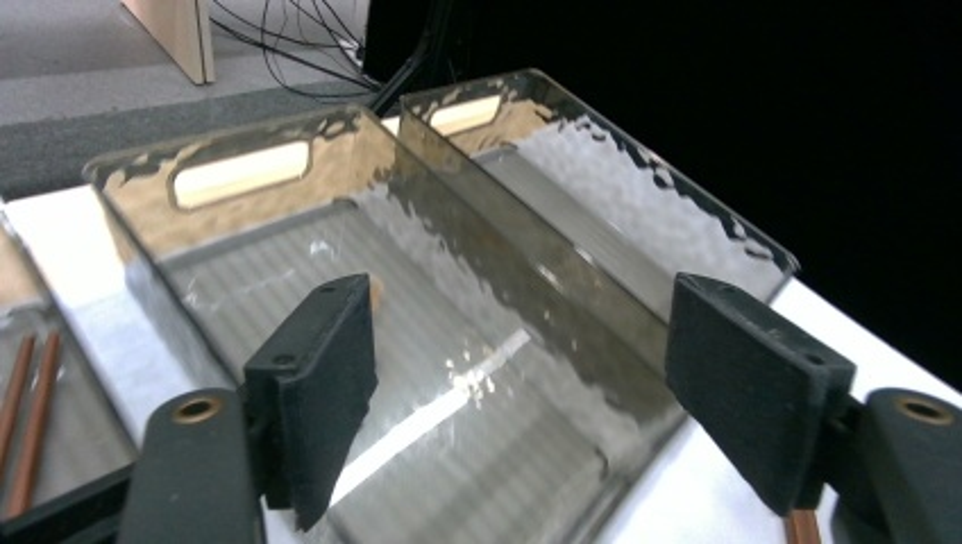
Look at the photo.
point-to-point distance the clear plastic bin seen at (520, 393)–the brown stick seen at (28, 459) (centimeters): 22.8
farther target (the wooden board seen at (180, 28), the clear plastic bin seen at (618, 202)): wooden board
